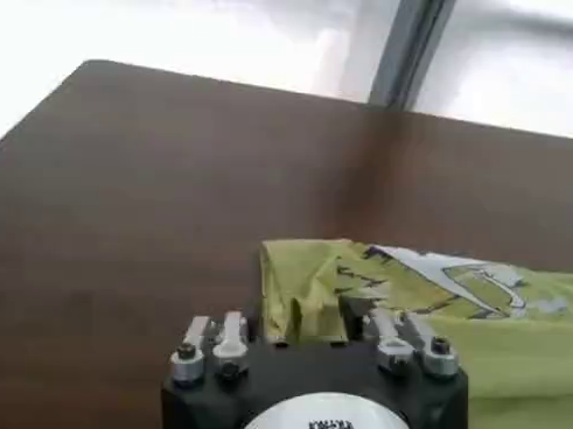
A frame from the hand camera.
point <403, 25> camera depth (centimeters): 71.9
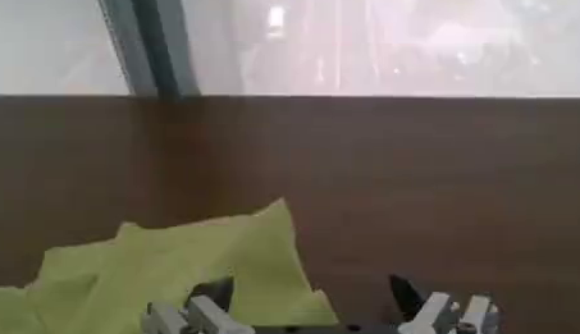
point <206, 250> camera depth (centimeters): 26.5
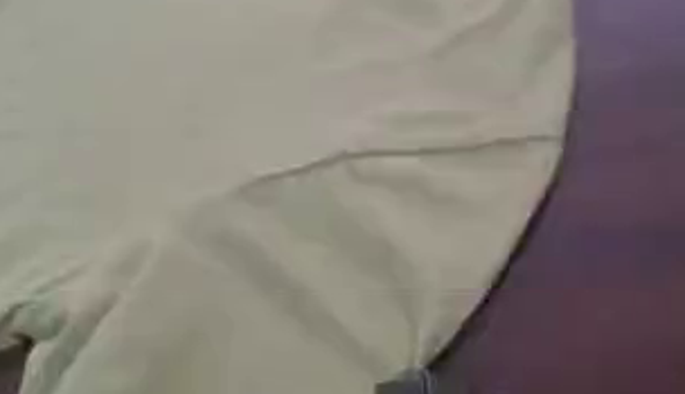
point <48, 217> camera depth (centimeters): 30.4
